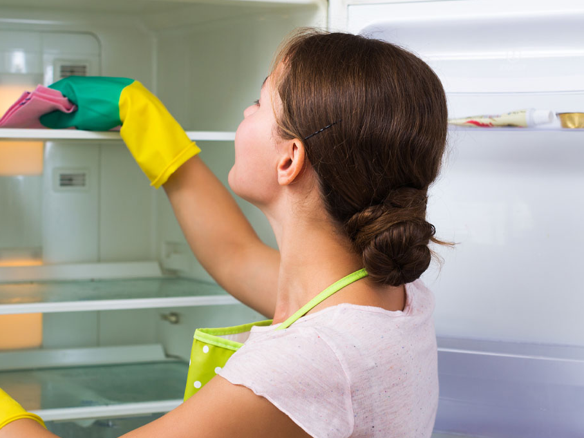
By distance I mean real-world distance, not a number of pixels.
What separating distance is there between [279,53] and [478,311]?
0.66 meters

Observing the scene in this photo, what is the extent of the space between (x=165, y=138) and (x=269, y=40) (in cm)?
34

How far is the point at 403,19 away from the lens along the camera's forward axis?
3.90ft

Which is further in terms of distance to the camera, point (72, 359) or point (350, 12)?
point (72, 359)

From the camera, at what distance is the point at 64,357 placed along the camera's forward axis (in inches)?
67.3

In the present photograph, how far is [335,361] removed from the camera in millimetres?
735

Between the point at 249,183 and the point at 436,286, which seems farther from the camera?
the point at 436,286

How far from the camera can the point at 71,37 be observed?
1.68 meters

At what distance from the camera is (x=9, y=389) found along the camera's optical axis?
1504 millimetres

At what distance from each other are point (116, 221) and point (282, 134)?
3.48 ft

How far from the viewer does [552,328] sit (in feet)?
4.10

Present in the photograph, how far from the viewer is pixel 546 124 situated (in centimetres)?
117

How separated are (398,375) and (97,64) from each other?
1.25m

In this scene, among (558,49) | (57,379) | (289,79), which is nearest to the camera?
(289,79)

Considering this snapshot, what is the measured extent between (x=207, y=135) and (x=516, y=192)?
577 millimetres

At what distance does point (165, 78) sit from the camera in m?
1.76

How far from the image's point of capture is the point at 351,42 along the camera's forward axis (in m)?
0.86

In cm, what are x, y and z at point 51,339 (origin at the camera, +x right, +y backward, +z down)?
(-64, -175, 32)

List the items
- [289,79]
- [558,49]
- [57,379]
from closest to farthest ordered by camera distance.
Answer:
1. [289,79]
2. [558,49]
3. [57,379]

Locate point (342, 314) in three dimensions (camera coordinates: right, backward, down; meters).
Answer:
(0.06, -0.79, 0.11)

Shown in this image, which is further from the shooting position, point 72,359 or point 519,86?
point 72,359

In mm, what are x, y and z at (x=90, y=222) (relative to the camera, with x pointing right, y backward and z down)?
(-541, -1768, 10)

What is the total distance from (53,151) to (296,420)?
48.5 inches
